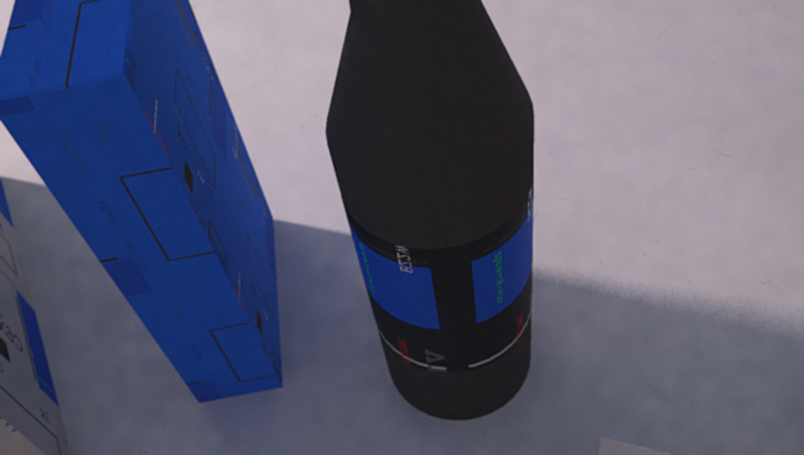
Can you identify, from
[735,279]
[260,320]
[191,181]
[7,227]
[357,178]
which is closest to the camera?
[357,178]

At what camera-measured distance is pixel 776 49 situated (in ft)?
1.412

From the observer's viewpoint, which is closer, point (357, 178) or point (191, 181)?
point (357, 178)

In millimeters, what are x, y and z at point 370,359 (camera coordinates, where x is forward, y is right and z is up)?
(344, -13, -56)

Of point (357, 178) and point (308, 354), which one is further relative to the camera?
point (308, 354)

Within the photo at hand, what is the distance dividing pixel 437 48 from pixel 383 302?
10.4 centimetres

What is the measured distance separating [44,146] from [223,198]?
8.1 cm

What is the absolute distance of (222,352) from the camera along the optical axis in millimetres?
312

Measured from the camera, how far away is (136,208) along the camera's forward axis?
0.244 m

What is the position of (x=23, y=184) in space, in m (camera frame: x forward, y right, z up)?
(0.435, -0.203, 0.023)

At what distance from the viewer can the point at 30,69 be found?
0.211 metres

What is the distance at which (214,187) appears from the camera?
0.283 m

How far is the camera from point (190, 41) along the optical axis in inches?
11.31

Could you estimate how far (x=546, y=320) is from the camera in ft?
1.135

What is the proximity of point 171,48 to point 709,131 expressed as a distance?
26.7 cm

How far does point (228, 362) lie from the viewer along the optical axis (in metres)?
0.319

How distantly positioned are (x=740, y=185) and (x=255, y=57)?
275 millimetres

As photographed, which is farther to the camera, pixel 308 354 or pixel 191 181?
pixel 308 354

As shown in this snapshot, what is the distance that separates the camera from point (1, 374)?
296 mm

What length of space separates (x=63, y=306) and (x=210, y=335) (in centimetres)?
11.8

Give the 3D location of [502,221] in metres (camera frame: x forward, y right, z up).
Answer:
(0.234, 0.029, 0.002)

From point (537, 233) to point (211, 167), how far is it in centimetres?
15.9

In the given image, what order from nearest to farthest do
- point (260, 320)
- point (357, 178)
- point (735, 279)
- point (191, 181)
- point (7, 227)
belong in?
1. point (357, 178)
2. point (191, 181)
3. point (260, 320)
4. point (735, 279)
5. point (7, 227)
